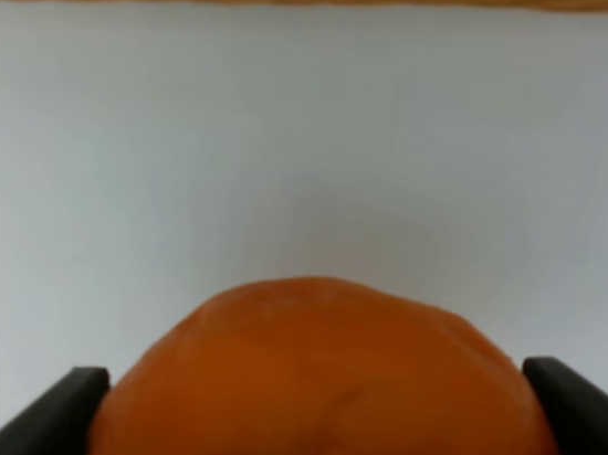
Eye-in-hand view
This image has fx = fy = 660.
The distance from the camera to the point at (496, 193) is 7.9 inches.
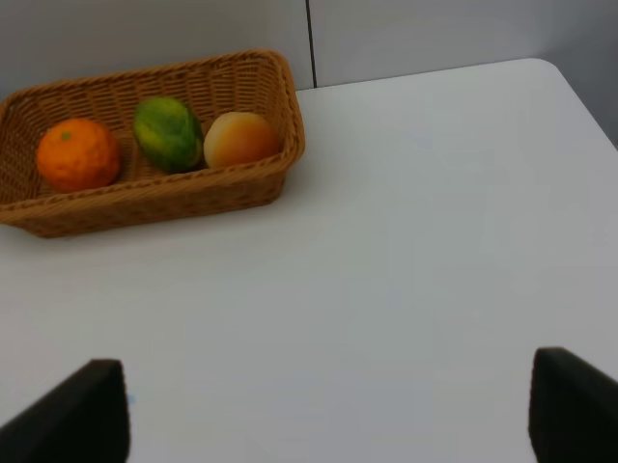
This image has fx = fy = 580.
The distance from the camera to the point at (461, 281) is 18.6 inches.
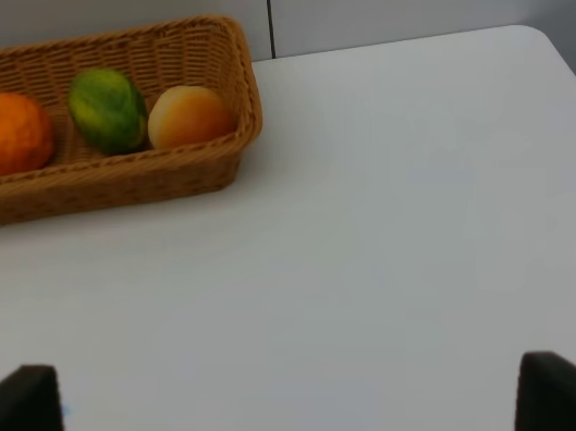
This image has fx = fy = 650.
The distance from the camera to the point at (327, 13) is 26.0 inches.
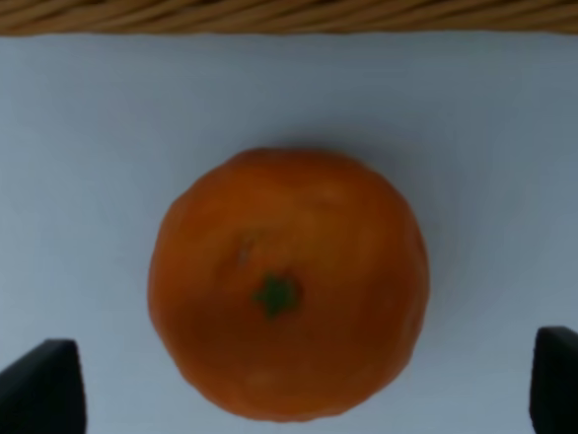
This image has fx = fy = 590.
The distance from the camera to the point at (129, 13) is 5.3 inches.
